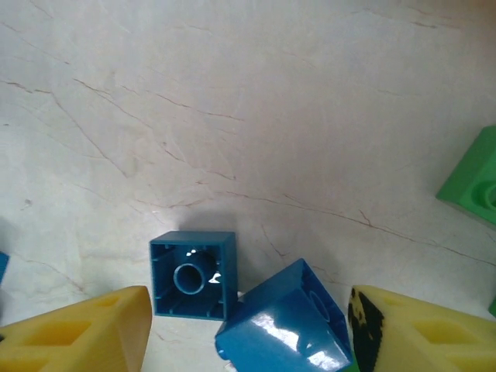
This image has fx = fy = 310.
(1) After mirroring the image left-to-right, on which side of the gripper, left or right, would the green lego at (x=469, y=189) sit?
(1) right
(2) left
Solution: 2
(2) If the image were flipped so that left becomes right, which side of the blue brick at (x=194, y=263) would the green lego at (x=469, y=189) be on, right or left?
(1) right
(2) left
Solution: 2
